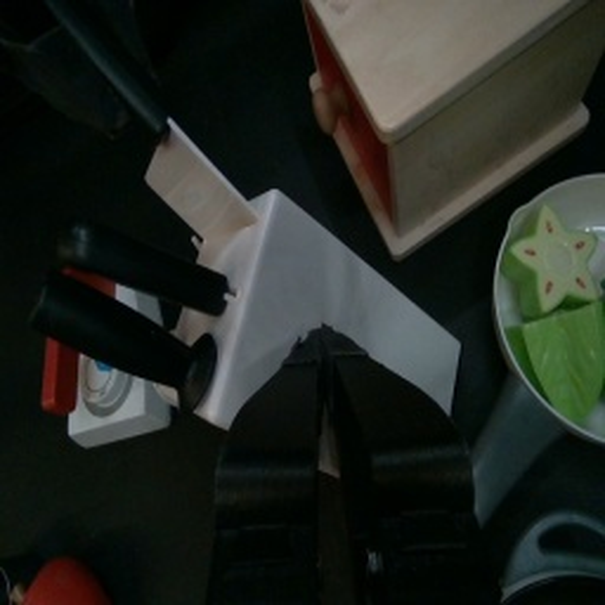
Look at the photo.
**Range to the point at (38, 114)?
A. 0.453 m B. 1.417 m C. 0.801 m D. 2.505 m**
A.

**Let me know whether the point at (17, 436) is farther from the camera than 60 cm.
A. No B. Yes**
A.

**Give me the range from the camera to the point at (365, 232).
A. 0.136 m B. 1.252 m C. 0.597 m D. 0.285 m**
D.

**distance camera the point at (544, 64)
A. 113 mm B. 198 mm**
B.

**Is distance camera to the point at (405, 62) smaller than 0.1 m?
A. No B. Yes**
A.

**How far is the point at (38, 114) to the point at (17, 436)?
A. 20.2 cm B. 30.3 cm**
B.

